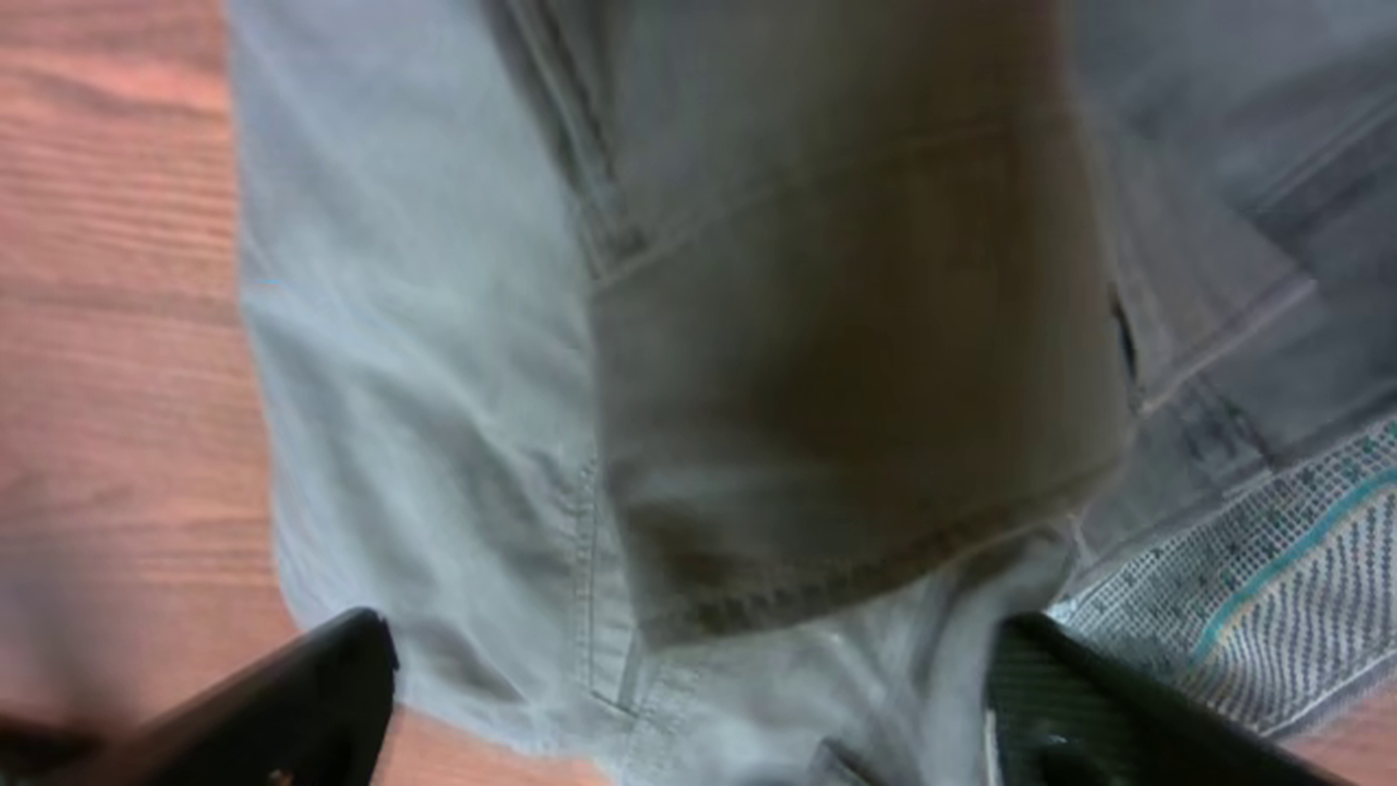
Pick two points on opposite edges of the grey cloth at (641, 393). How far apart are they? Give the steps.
True size ≈ 27.1 cm
Edge pixels: (265, 393), (1192, 393)
Size in the image = 1192 - 265 = 927 px
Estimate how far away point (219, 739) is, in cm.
6.1
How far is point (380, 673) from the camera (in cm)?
9.2
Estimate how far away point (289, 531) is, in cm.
26.5
